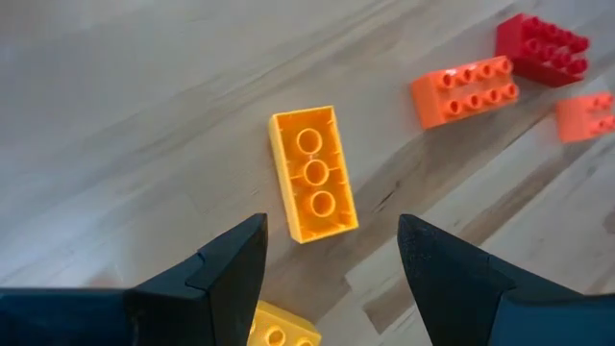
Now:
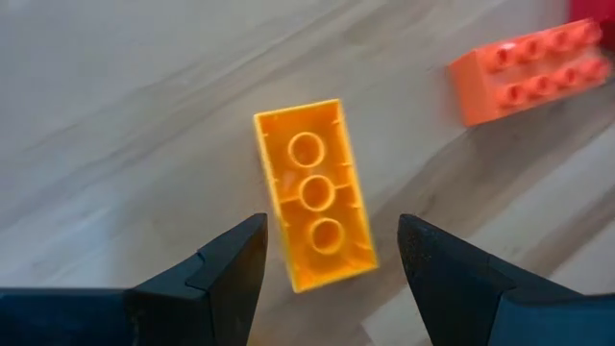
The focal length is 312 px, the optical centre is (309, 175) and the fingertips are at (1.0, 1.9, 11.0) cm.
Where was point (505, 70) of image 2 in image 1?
[449, 89]
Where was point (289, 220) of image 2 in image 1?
[296, 191]
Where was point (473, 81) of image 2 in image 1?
[427, 96]
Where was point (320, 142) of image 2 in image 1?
[319, 136]
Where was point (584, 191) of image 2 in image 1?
[507, 181]
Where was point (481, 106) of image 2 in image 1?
[433, 114]
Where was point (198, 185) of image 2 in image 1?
[222, 167]
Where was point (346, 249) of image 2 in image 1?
[335, 214]
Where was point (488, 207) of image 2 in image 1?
[438, 190]
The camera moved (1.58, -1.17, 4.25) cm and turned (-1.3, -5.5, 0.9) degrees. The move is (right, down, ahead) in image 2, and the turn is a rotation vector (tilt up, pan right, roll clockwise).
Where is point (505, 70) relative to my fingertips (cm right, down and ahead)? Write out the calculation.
In image 1: (449, 89)
Lens distortion: small
Without the rotation = (449, 89) rotated by (1.3, 5.5, -0.9) degrees = (486, 74)
Disparity in x = 486 - 505 = -19 px
Pixels from centre = 486 - 309 = 177 px
Depth = (focal length * move right - pixels from centre * move ahead) / disparity = (312 * 1.58 - 177 * 4.25) / (-19) = (492.96 - 752.25) / (-19) = -259.29 / (-19) = 13.6 cm
Right of the camera: about 8.7 cm
Down from the camera: about -4.6 cm
Offset = (right, down, depth) - fingertips = (8.7, -4.6, 13.6) - (1.0, 1.9, 11.0) = (7.7, -6.5, 2.6) cm
Is that point where the fingertips would close? no
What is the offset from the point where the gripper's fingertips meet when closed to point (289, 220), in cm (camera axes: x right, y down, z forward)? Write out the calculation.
In image 1: (296, 191)
Lens distortion: small
Without the rotation = (296, 191) rotated by (1.3, 5.5, -0.9) degrees = (326, 184)
Disparity in x = 326 - 289 = 37 px
Pixels from centre = 326 - 309 = 17 px
Depth = (focal length * move right - pixels from centre * move ahead) / disparity = (312 * 1.58 - 17 * 4.25) / 37 = (492.96 - 72.25) / 37 = 420.71 / 37 = 11.4 cm
Right of the camera = (x - centre x) * depth / focal length = (289 - 309) * 11.4 / 312 = -0.7 cm
Down from the camera = (y - centre y) * depth / focal length = (220 - 175) * 11.4 / 312 = 1.6 cm
Offset = (right, down, depth) - fingertips = (-0.7, 1.6, 11.4) - (1.0, 1.9, 11.0) = (-1.7, -0.3, 0.4) cm
Is that point where the fingertips would close? maybe
